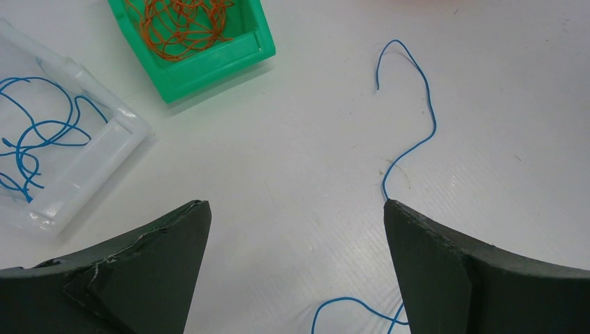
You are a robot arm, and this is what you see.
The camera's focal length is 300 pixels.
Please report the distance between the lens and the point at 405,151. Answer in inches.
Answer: 11.8
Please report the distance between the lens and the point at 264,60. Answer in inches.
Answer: 13.2
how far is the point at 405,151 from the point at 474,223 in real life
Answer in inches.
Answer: 3.5
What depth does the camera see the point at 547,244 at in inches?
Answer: 10.5
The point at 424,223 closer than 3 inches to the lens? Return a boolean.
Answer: False
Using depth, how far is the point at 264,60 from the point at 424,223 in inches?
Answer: 11.1
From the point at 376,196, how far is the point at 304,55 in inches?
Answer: 7.0
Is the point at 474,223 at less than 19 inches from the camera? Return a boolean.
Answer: True
